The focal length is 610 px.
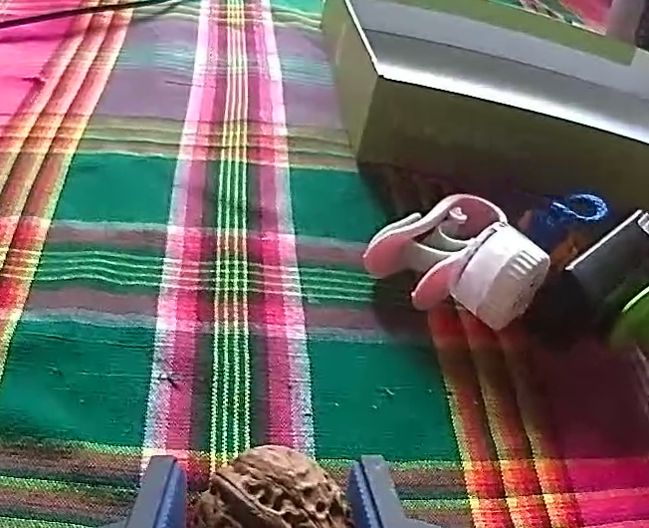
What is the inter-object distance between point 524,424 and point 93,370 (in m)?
0.113

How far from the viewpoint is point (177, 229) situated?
0.184m

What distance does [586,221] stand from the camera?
187 millimetres

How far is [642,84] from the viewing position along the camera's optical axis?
363mm

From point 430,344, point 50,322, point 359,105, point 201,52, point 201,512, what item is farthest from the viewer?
point 201,52

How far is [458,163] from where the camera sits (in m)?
0.226

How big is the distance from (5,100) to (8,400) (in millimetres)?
147

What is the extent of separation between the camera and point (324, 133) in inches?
9.35

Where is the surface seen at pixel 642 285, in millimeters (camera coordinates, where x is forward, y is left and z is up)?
(185, -106, -5)

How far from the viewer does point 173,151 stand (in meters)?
0.212

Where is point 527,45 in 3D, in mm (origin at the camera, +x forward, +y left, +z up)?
(343, -124, 133)

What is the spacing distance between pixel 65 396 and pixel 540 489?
12.0 centimetres

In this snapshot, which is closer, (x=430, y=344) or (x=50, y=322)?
(x=50, y=322)

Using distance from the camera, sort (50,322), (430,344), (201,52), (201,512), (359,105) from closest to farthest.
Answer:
(201,512) → (50,322) → (430,344) → (359,105) → (201,52)

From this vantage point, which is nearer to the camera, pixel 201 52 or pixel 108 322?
pixel 108 322

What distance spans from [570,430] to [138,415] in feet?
0.377

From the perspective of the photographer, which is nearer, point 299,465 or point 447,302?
point 299,465

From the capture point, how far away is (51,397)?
5.18 inches

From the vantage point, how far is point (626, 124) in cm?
33.0

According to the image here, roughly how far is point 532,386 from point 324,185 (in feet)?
0.321

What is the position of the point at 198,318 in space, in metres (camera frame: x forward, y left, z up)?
(0.159, 0.033, -0.014)

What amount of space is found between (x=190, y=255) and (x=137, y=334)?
34 mm

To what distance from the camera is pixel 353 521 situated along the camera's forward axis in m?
0.104
